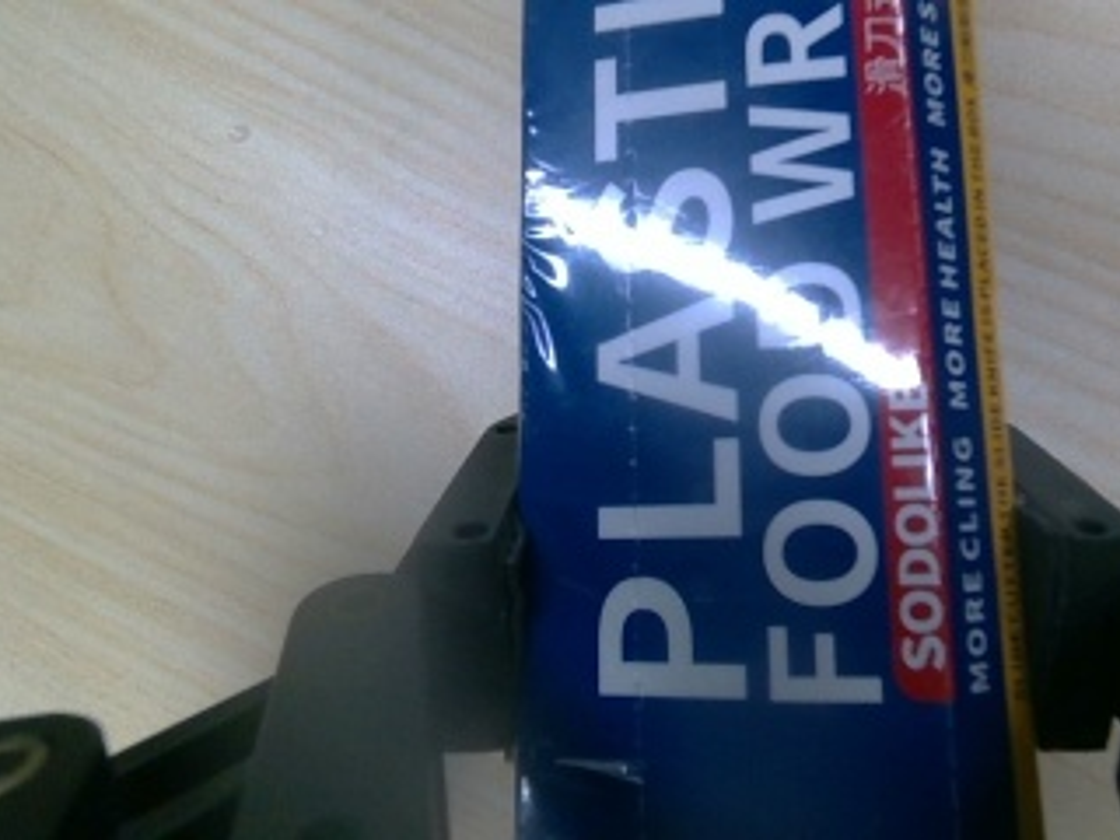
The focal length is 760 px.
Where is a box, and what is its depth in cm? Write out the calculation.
Location: (775, 680)
Edges: (526, 420), (1002, 420)
Size in the image = 1002 - 526 = 476 px
Physical size ≈ 4.1 cm
Depth = focal length · physical size / size in the image = 760 · 4.1 / 476 = 6.5 cm
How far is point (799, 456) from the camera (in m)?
0.063
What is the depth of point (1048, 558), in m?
0.066
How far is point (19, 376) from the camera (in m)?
0.132
